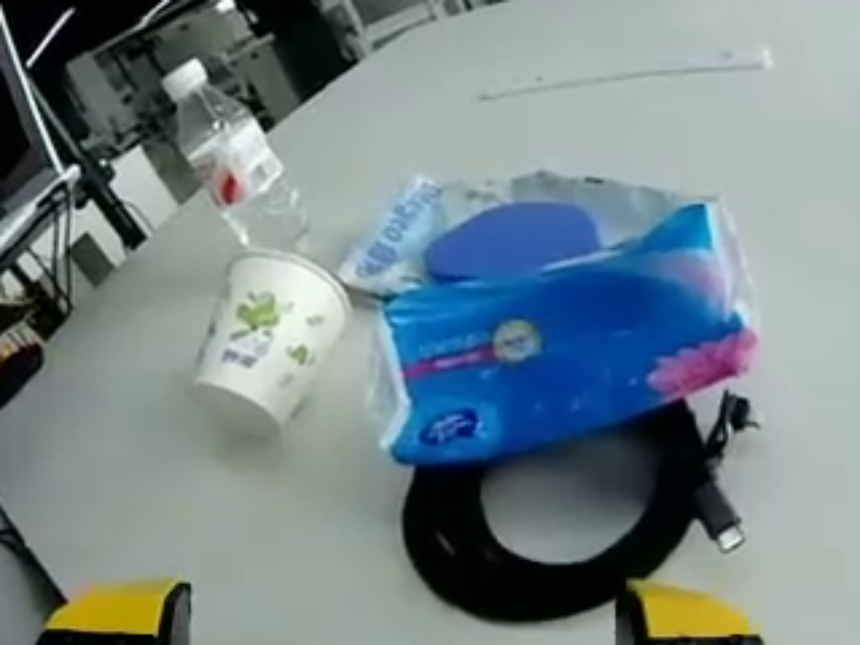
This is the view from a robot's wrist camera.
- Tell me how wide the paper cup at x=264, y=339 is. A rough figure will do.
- 6 cm
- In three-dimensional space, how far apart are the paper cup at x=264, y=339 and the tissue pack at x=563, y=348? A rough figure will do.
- 14 cm
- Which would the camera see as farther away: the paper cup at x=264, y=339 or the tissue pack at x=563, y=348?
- the paper cup
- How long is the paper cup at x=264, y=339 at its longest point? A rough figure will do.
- 9 cm
